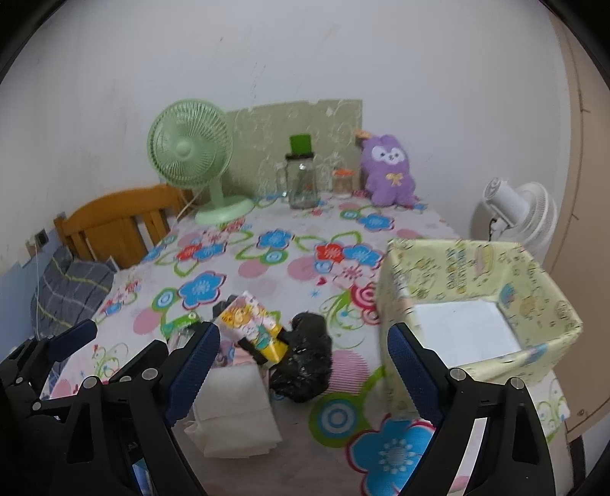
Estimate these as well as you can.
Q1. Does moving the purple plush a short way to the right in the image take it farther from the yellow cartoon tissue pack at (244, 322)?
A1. Yes

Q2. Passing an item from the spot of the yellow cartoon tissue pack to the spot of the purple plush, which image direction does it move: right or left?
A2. Right

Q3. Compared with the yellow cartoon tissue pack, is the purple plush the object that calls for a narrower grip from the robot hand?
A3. No

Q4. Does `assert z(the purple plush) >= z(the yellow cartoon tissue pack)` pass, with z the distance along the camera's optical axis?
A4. Yes

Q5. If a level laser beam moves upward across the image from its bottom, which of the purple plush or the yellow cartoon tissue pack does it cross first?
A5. The yellow cartoon tissue pack

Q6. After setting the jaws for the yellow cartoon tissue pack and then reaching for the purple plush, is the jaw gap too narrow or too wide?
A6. Too narrow

